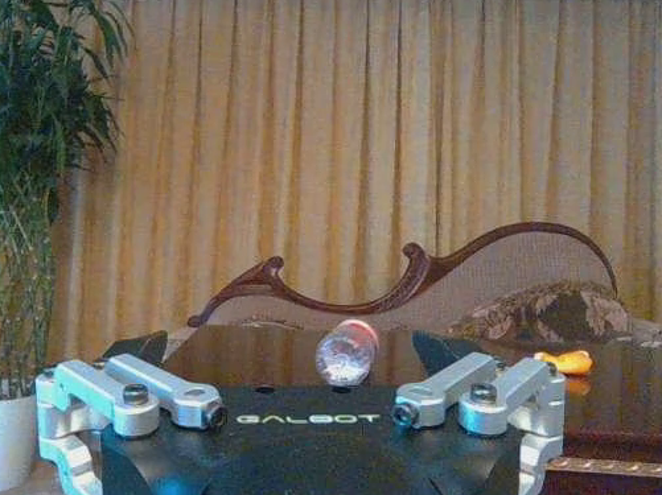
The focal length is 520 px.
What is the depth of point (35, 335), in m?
2.113
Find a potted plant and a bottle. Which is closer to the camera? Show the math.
Potted plant: at (17, 98), depth ≈ 195.0 cm
Bottle: at (346, 351), depth ≈ 59.2 cm
Depths: 59.2 < 195.0
Closer: bottle
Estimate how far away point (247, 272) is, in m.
2.143
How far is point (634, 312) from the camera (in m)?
2.575
